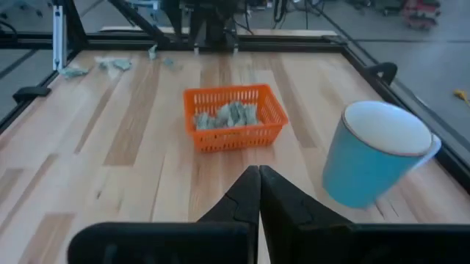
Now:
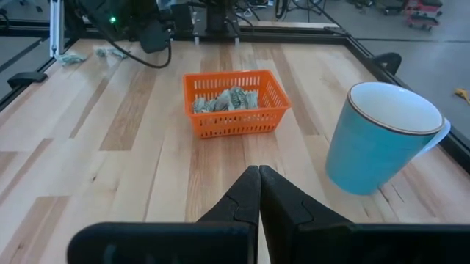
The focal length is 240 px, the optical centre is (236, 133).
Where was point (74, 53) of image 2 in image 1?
[77, 66]
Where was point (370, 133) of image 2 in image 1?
[363, 152]
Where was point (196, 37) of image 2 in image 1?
[196, 47]
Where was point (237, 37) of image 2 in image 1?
[236, 47]
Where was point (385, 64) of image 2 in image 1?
[381, 74]
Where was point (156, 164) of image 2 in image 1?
[158, 179]
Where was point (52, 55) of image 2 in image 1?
[55, 68]
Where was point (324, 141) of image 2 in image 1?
[322, 153]
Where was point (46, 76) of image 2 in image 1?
[50, 90]
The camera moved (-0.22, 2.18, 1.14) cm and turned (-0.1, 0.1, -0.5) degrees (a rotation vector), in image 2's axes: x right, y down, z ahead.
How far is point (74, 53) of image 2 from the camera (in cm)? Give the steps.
Match in image 1: (77, 66)
Lens distortion: small
Corrected for the turn = (77, 66) rotated by (0.1, -0.1, 0.5) degrees = (77, 64)
Disparity in y = 64 − 53 = 11 px
Pixels from centre = 64 − 133 = -69 px
Depth = (focal length × move down − pixels from centre × move ahead) ÷ disparity = (240 × 2.18 − (-69) × 1.14) ÷ 11 = (523.2 − (-78.66)) ÷ 11 = 601.86 ÷ 11 = 54.7 cm
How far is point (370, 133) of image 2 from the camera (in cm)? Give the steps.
Match in image 1: (363, 152)
Lens distortion: small
Corrected for the turn = (363, 152) rotated by (0.1, -0.1, 0.5) degrees = (362, 153)
Disparity in y = 153 − 133 = 20 px
Pixels from centre = 153 − 133 = 20 px
Depth = (focal length × move down − pixels from centre × move ahead) ÷ disparity = (240 × 2.18 − 20 × 1.14) ÷ 20 = (523.2 − 22.8) ÷ 20 = 500.4 ÷ 20 = 25.0 cm
